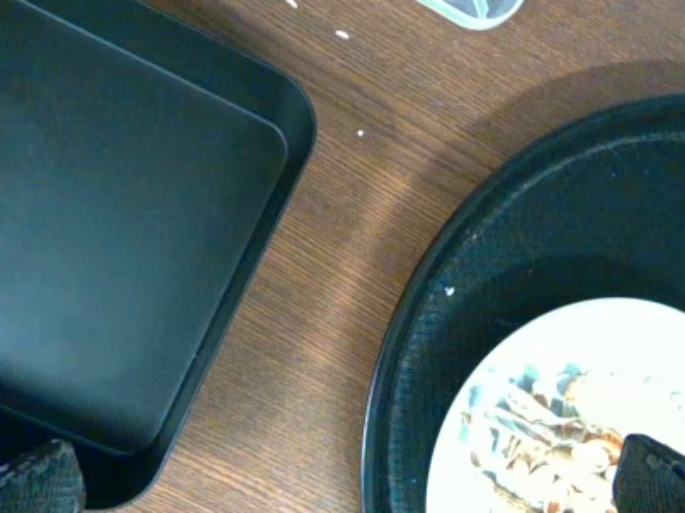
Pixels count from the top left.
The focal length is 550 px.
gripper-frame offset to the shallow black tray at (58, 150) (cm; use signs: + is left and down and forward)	13.2, -1.3, 17.4
